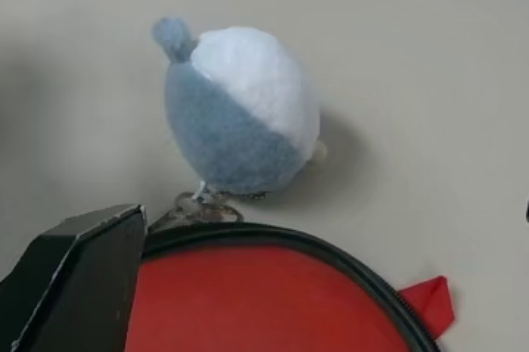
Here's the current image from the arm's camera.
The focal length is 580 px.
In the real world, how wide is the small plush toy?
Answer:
about 67 mm
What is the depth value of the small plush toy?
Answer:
about 250 mm
